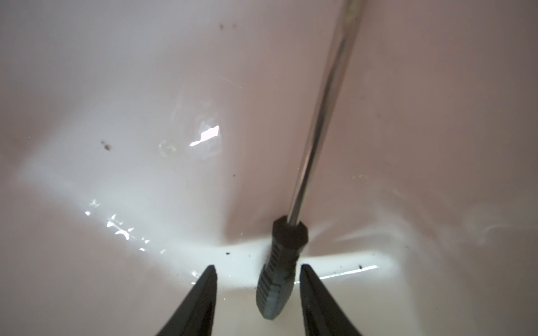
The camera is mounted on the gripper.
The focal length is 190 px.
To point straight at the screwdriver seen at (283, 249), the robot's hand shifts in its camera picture up.
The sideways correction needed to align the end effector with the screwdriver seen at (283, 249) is 1 cm to the right.
